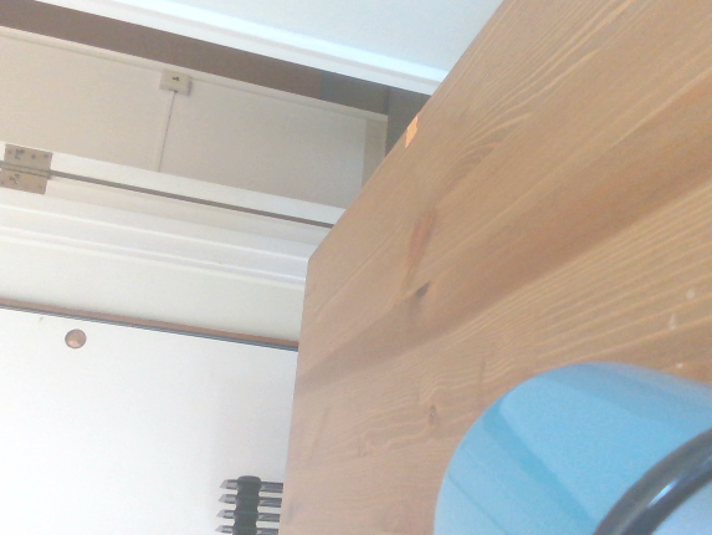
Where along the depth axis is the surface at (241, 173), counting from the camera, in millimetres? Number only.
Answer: 3120
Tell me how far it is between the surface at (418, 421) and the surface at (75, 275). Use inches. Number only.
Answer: 83.3
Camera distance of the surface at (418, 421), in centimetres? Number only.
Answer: 41.9
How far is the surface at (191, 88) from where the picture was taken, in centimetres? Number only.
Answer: 317.8
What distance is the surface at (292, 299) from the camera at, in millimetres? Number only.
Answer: 2526
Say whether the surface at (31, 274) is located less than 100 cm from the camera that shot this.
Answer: no
